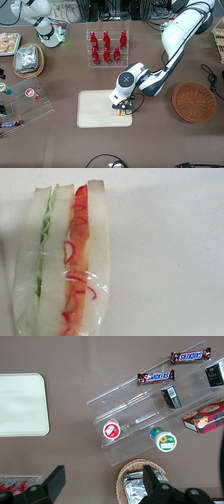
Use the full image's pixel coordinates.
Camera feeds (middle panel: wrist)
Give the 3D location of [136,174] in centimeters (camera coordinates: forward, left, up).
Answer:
(24.4, -2.0, 6.4)

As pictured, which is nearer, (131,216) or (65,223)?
(65,223)

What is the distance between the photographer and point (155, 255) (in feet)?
0.848

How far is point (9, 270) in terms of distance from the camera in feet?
0.806

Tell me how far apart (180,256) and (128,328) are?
0.080 meters

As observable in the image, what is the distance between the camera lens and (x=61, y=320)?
0.399ft

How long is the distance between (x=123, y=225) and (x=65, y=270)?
0.126m

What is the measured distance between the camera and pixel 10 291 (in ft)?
0.816

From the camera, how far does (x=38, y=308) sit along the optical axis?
4.86 inches

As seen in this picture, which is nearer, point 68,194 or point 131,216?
point 68,194

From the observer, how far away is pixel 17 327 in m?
0.125

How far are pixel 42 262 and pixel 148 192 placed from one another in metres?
0.142

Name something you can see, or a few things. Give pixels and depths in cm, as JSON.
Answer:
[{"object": "plastic-wrapped sandwich", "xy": [64, 276], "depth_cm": 13.0}, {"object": "tray", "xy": [213, 220], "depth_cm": 25.9}]

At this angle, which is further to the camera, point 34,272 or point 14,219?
point 14,219

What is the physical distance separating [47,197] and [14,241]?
9.4 cm

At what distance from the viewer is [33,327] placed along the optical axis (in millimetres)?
121

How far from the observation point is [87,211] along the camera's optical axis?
0.152 meters

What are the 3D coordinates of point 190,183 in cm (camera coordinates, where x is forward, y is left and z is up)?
(25.1, -6.5, 5.8)
